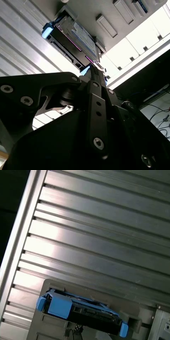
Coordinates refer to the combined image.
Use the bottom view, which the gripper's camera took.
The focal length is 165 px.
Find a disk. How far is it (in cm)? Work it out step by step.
Position in the image: (81, 312)
Edges: (39, 297), (127, 326)
Size in pixels = sqrt((127 - 39)^2 + (326 - 297)^2) = 93 px
Real size ≈ 11.3 cm
Depth = focal length * real size / size in pixels = 165 * 11.3 / 93 = 20.0 cm
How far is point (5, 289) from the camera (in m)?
0.363
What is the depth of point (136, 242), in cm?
36.3
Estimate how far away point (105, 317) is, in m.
0.208
